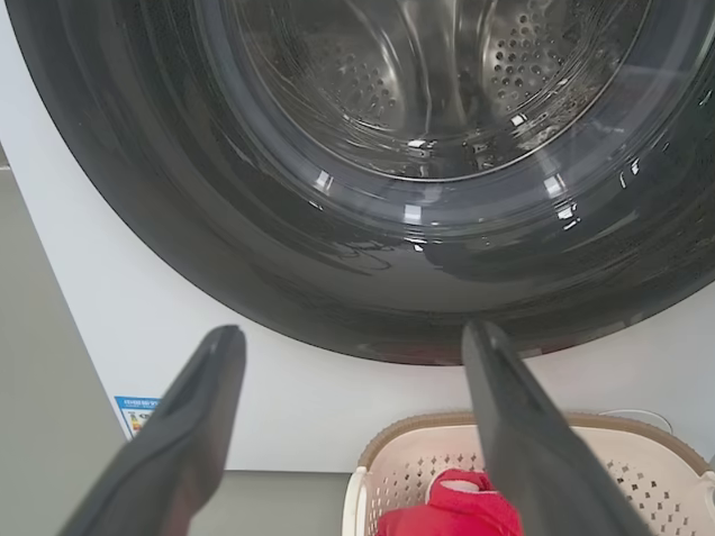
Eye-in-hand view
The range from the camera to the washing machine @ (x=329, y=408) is 20.4 inches.
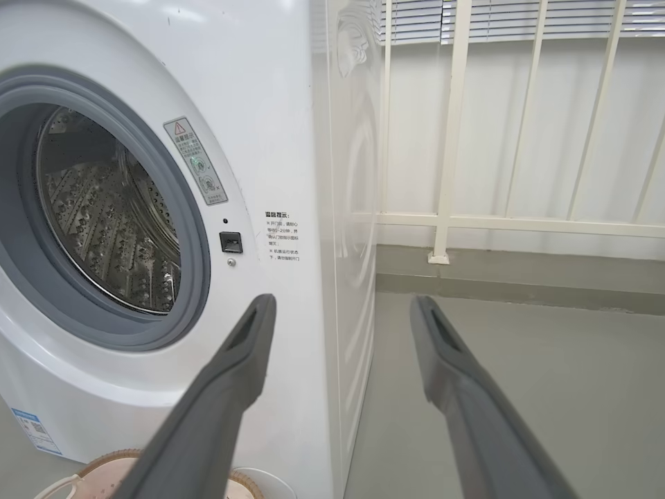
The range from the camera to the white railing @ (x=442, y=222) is 44.9 inches.
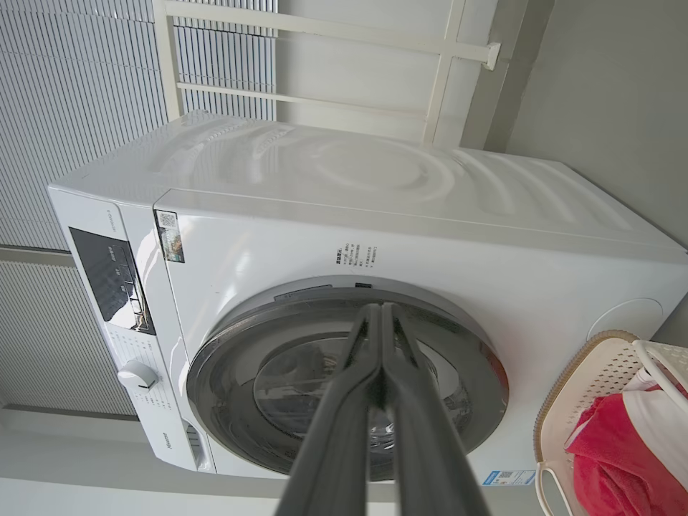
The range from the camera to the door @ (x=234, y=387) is 21.0 inches.
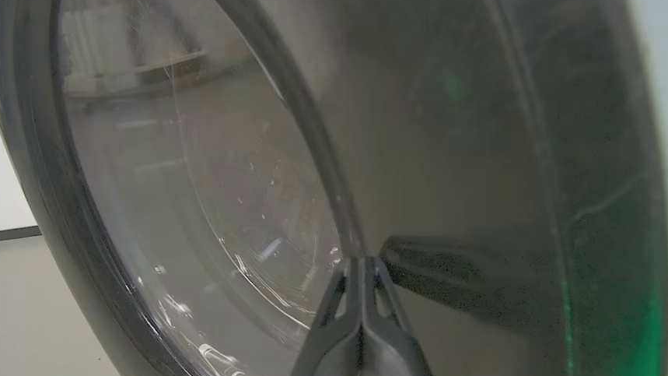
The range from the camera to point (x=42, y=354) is 33.6 inches.
